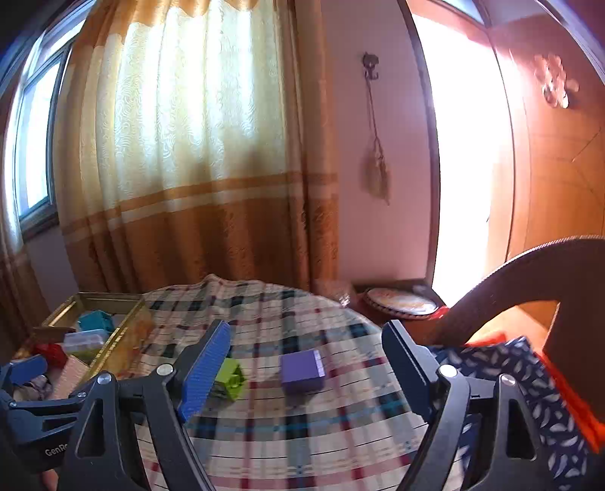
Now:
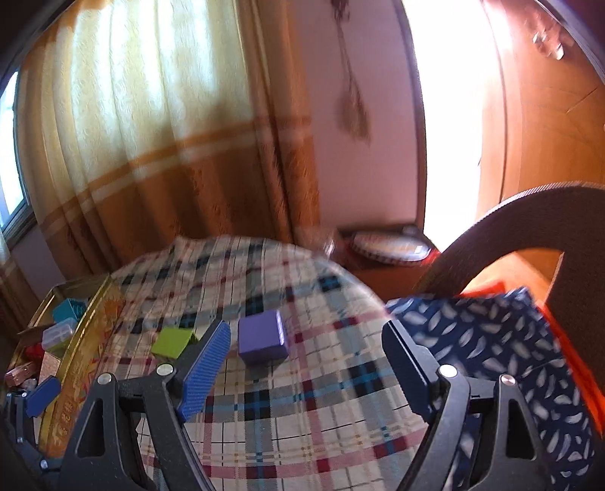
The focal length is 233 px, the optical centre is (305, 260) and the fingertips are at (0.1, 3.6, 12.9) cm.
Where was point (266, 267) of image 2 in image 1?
[301, 313]
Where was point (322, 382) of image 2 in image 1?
[355, 407]
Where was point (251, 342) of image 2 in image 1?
[292, 375]
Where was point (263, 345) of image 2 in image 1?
[303, 378]
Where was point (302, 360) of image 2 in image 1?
[337, 390]
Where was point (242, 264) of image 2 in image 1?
[277, 308]
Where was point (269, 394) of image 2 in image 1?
[307, 417]
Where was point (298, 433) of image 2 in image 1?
[335, 449]
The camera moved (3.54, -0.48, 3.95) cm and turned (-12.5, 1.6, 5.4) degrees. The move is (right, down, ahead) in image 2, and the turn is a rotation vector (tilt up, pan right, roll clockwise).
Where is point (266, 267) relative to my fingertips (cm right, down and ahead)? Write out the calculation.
Match in image 1: (301, 313)
Lens distortion: small
Without the rotation = (301, 313) rotated by (12.5, -1.6, -5.4) degrees = (297, 262)
Parallax in x = 297 - 266 = 31 px
Pixels from centre = 297 - 305 = -8 px
Depth = (focal length * move right - pixels from centre * move ahead) / parallax = (233 * 3.54 - (-8) * 3.95) / 31 = (824.82 - (-31.6)) / 31 = 856.42 / 31 = 27.6 cm
Right of the camera = (x - centre x) * depth / focal length = (266 - 305) * 27.6 / 233 = -4.6 cm
Down from the camera = (y - centre y) * depth / focal length = (267 - 260) * 27.6 / 233 = 0.8 cm
Offset = (right, down, depth) - fingertips = (-4.6, 0.8, 27.6) - (0.1, 3.6, 12.9) = (-4.7, -2.8, 14.7) cm
If I closed now, would that point be between the fingertips? no
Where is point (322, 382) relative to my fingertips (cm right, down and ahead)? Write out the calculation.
Match in image 1: (355, 407)
Lens distortion: too large to triangulate
Depth by eye ≈ 15.1 cm
Right of the camera ≈ 1.3 cm
Down from the camera ≈ 8.8 cm
Offset = (right, down, depth) - fingertips = (1.3, 8.8, 15.1) - (0.1, 3.6, 12.9) = (1.2, 5.2, 2.2) cm
If I closed now, would that point be between the fingertips? no
